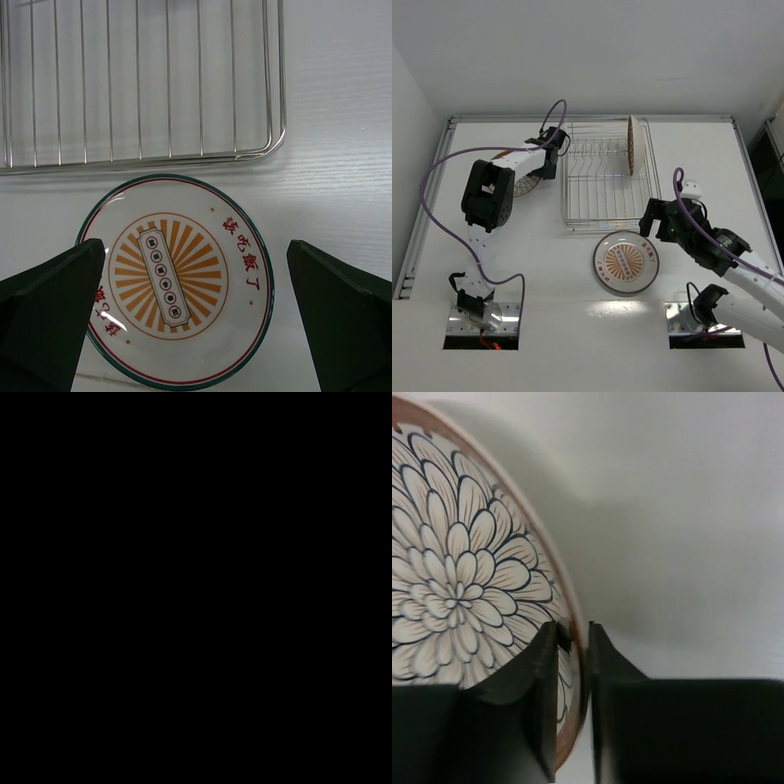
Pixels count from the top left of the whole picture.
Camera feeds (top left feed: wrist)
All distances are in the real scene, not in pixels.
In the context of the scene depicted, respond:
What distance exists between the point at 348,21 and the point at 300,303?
0.250 metres

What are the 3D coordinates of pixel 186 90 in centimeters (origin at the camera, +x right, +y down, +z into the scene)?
(-0.9, -10.1, 30.9)

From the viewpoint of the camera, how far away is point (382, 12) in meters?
0.260

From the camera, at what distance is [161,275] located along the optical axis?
0.310 metres

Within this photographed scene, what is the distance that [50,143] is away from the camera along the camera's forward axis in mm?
354

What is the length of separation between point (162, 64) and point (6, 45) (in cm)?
20.2

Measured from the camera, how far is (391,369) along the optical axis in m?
0.070

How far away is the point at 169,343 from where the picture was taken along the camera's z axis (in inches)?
12.05

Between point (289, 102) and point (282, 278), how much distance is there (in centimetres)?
15.5

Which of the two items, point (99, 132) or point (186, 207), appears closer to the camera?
point (186, 207)

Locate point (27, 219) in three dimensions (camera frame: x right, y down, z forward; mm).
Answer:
(-191, 26, 363)

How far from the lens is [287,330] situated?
0.280m

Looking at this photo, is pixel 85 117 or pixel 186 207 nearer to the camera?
pixel 186 207

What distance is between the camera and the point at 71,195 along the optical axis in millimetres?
346

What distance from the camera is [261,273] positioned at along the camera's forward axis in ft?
0.882

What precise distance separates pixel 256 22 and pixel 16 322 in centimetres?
30.1

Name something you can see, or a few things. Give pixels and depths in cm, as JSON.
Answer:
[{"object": "plate", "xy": [176, 282], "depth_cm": 30.5}]

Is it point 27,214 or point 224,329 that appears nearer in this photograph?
point 224,329
